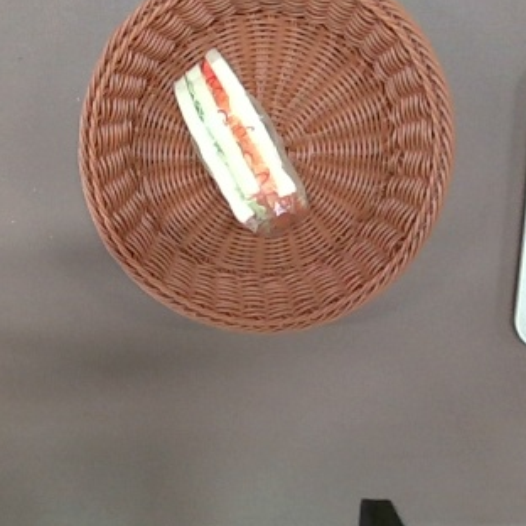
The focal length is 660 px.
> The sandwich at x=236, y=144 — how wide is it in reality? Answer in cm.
It's about 5.3 centimetres across.
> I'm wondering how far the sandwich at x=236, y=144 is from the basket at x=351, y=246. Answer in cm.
Approximately 16.0 centimetres.
